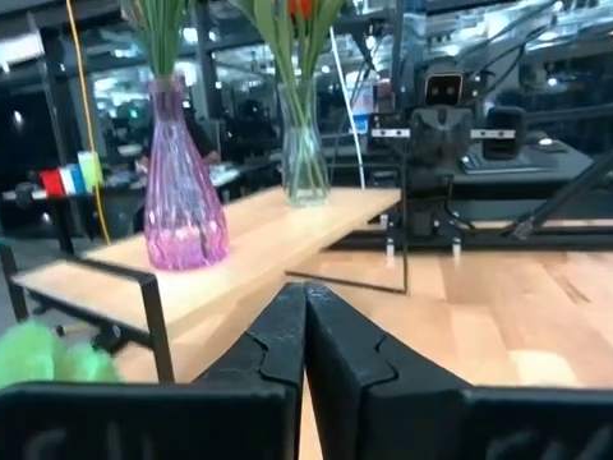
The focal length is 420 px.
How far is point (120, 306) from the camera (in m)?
0.275
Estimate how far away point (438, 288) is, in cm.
58.5
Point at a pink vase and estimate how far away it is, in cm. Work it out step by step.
Position in the image: (187, 224)
Edges: (160, 80), (192, 269)
Apparent size = √((192 − 160)² + (269 − 80)²) = 192 px
True size ≈ 14.7 cm
Depth = focal length × true size / apparent size = 420 × 14.7 / 192 = 32.2 cm
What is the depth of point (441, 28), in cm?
321.7
